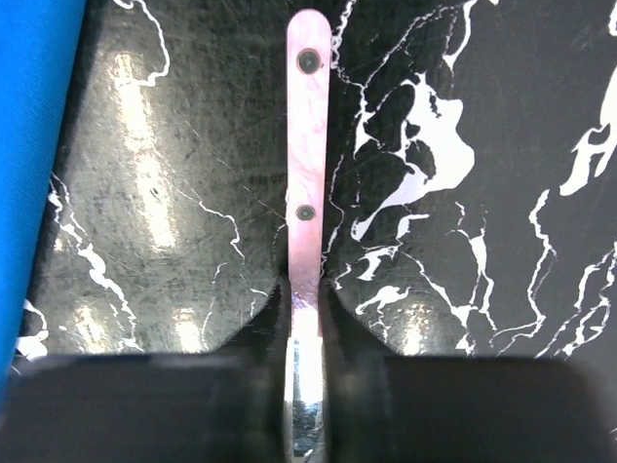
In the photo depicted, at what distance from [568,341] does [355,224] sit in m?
0.120

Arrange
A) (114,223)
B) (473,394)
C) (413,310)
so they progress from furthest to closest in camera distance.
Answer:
1. (413,310)
2. (114,223)
3. (473,394)

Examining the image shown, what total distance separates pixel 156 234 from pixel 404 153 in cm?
9.1

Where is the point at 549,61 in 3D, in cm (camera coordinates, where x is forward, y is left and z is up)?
(10.9, -6.9, 4.9)

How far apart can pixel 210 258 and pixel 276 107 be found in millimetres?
62

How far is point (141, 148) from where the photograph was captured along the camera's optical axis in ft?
0.397

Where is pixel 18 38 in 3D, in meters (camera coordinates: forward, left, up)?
(0.099, 0.075, 0.050)

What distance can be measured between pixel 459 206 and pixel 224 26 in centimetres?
9.4

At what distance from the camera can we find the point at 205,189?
0.129 m

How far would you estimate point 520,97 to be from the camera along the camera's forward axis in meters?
0.114

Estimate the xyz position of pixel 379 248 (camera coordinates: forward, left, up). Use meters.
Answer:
(0.143, -0.027, -0.006)

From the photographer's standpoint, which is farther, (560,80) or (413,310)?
(413,310)

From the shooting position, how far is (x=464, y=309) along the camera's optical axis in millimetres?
160

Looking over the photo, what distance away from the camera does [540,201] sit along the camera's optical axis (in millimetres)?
133

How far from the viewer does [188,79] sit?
11.0 centimetres

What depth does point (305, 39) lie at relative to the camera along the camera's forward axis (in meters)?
0.101

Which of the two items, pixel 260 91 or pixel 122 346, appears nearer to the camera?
pixel 260 91

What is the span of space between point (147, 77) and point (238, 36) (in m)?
0.029

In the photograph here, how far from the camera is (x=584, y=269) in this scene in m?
0.149

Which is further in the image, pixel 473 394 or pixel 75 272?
pixel 75 272

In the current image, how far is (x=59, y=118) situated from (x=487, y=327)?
178 millimetres

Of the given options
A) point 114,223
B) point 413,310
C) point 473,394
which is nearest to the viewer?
point 473,394

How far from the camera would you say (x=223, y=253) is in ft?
0.470
